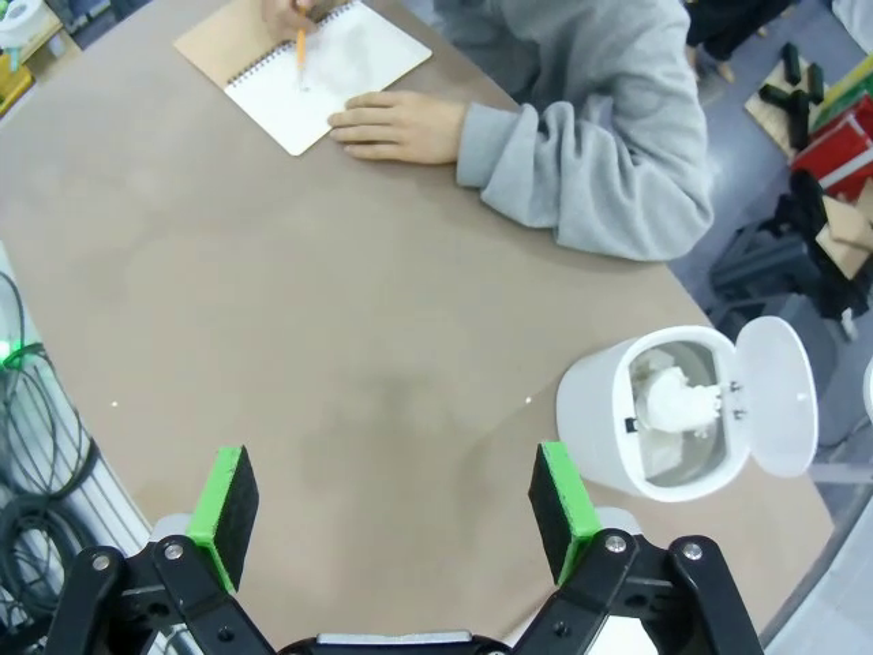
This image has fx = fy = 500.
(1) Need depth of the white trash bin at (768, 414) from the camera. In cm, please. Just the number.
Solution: 30.3
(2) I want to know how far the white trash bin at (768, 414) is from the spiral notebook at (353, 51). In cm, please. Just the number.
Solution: 56.6
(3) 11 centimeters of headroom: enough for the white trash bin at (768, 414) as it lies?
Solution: no
